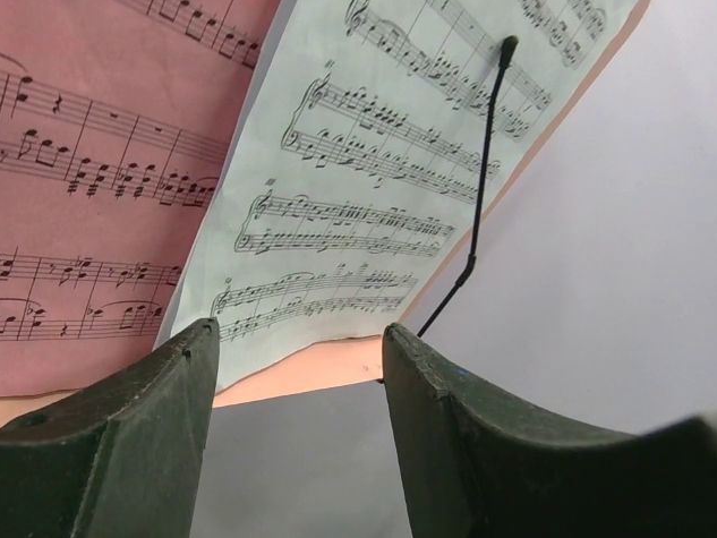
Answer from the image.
In terms of depth, which comes first from the camera: pixel (435, 65) or pixel (356, 307)? Answer in a sentence.
Answer:
Between pixel (435, 65) and pixel (356, 307), the one that comes first in depth is pixel (435, 65).
Which of pixel (130, 62) or pixel (255, 108) is the shorter distance from the camera? Answer in a sentence.
Answer:
Measured from the camera, the closer of pixel (130, 62) and pixel (255, 108) is pixel (130, 62).
distance from camera to pixel (95, 513)? Answer in a sentence.
Answer:
Pixel (95, 513) sits 0.061 m from the camera.
Distance between pixel (500, 420) and pixel (95, 513) please
Answer in a sentence.
Answer:
The segment joining pixel (500, 420) and pixel (95, 513) has a length of 0.059 m.
